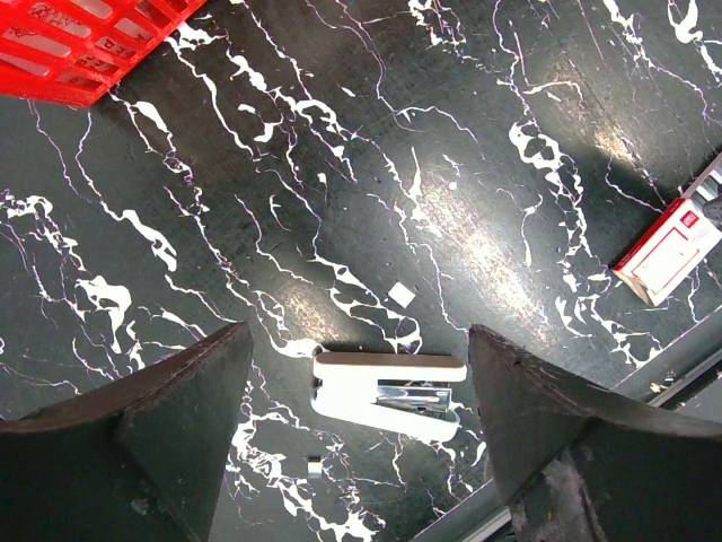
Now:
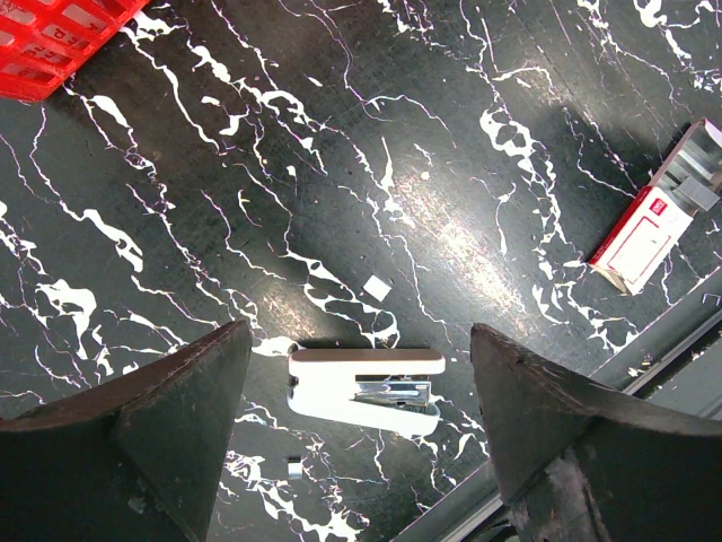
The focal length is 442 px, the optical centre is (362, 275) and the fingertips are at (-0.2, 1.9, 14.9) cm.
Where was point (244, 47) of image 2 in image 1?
[280, 58]
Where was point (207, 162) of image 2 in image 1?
[241, 167]
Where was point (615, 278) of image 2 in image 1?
[638, 286]
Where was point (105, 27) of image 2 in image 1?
[151, 37]
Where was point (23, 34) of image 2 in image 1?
[77, 46]
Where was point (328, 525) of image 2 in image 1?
[345, 525]
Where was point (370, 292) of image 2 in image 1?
[394, 298]
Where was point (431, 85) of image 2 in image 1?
[462, 97]
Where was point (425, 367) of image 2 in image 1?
[446, 374]
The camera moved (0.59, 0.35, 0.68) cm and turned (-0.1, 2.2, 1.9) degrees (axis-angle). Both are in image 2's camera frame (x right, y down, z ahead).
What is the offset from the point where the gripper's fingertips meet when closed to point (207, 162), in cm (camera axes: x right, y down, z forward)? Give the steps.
In image 1: (241, 167)
Lens distortion: small
With the camera's turn undone = (241, 167) rotated by (0.1, -2.2, -1.9) degrees = (219, 169)
Parallax in x = 219 − 207 = 12 px
Pixels from centre = 219 − 362 = -143 px
Depth = (focal length × move right − pixels from centre × move ahead) ÷ parallax = (442 × 0.59 − (-143) × 0.68) ÷ 12 = (260.78 − (-97.24)) ÷ 12 = 358.02 ÷ 12 = 29.8 cm
Right of the camera ≈ -10.6 cm
Down from the camera ≈ -7.7 cm
From the fingertips = (right, down, depth) − fingertips = (-10.6, -7.7, 29.8) − (-0.2, 1.9, 14.9) = (-10.4, -9.6, 14.9) cm
If I closed now, would that point be between the fingertips? no
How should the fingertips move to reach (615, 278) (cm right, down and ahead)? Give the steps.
In image 1: (638, 286)
Lens distortion: small
With the camera's turn undone = (638, 286) rotated by (0.1, -2.2, -1.9) degrees = (615, 276)
Parallax in y = 276 − 278 = -2 px, too small to triangulate
Depth by eye ≈ 31.2 cm
Right of the camera ≈ 18.1 cm
Down from the camera ≈ 0.2 cm
From the fingertips = (right, down, depth) − fingertips = (18.1, 0.2, 31.2) − (-0.2, 1.9, 14.9) = (18.3, -1.7, 16.3) cm
If I closed now, would that point be between the fingertips? no
